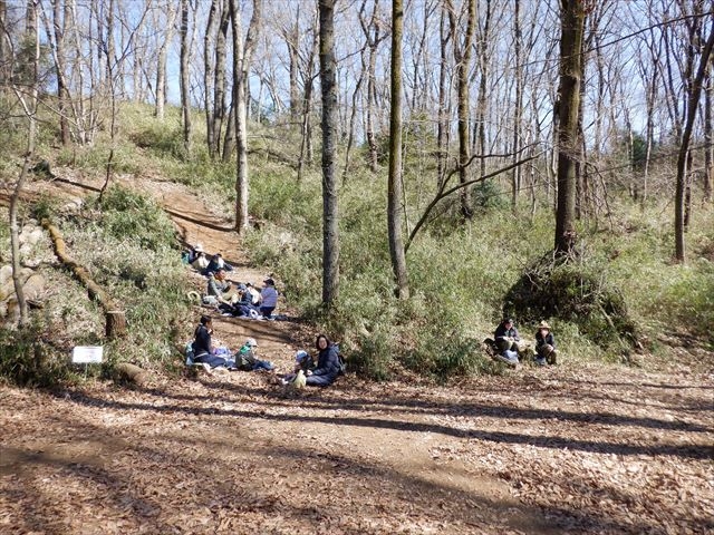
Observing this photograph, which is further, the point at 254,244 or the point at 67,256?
the point at 254,244

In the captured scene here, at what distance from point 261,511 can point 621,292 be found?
30.6ft

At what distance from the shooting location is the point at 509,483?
4531 mm

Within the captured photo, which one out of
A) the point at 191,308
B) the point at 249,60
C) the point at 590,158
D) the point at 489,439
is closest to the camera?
the point at 489,439

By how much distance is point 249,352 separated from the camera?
25.3 feet

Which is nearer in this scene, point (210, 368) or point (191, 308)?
point (210, 368)

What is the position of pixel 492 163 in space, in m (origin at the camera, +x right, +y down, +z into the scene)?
(7.46, -5.74, 25.62)

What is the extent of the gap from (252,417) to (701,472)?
4949 millimetres

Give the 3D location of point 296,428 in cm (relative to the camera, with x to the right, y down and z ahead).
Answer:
(-72, 192, 555)

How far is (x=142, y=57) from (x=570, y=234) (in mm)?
32170

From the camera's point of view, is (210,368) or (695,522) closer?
(695,522)

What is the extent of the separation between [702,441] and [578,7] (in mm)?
8071

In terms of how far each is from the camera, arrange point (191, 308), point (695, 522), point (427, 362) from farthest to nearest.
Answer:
point (191, 308) → point (427, 362) → point (695, 522)

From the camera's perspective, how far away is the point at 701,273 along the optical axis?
1279 centimetres

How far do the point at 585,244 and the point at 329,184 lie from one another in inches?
236

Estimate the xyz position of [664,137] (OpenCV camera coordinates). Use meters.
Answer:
(19.47, -8.23, 29.48)

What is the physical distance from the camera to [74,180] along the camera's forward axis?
14023 mm

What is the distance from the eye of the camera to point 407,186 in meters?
18.1

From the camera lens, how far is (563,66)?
9.73m

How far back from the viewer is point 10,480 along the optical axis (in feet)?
13.2

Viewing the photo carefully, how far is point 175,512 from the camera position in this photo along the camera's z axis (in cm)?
378

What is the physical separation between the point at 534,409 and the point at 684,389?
2819mm

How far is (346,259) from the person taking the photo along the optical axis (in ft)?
41.9
